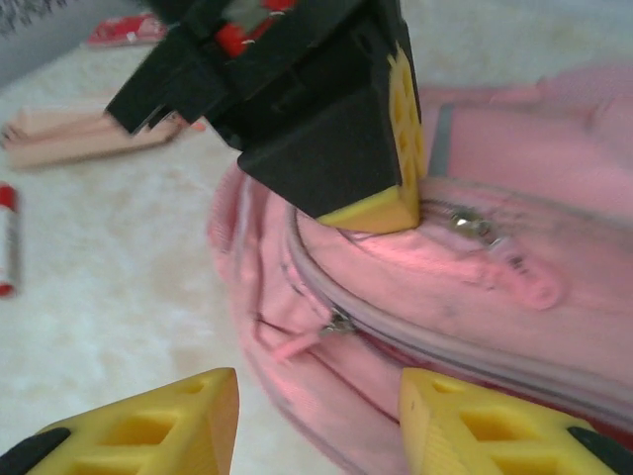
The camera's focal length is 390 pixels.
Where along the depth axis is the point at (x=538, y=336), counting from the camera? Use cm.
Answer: Measured from the camera, the point at (x=538, y=336) is 12.9 cm away.
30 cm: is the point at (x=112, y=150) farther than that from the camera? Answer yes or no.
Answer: yes
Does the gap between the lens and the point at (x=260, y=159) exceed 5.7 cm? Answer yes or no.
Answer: yes
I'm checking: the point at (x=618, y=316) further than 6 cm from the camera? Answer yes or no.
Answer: yes
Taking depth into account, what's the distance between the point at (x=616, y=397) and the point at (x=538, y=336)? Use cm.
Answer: The Euclidean distance from the point at (x=616, y=397) to the point at (x=538, y=336) measures 2.6 cm.
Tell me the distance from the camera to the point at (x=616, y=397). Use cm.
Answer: The point at (x=616, y=397) appears at a camera distance of 11.8 cm.
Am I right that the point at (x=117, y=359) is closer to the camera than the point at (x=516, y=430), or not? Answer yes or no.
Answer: no
